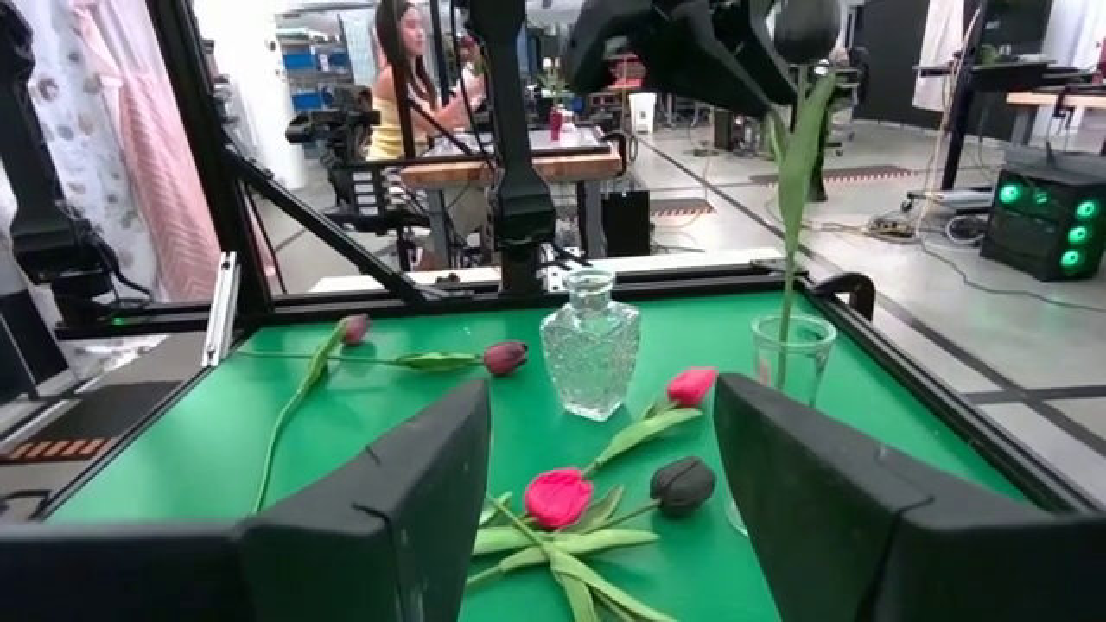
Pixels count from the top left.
how far away is the slim vase at <792, 356> from the pink-red tulip at <559, 491>
=> 0.182 m
Find which of the near-black artificial tulip at <681, 484> and the slim vase at <792, 356> lies farther from the camera.
=> the near-black artificial tulip
Width across the pink-red tulip at <559, 491>, please.
=> 0.046 m
Width across the near-black artificial tulip at <681, 484>, please.
=> 0.042 m
Estimate how far from the lens the pink-red tulip at <559, 491> is.
=> 0.392 m
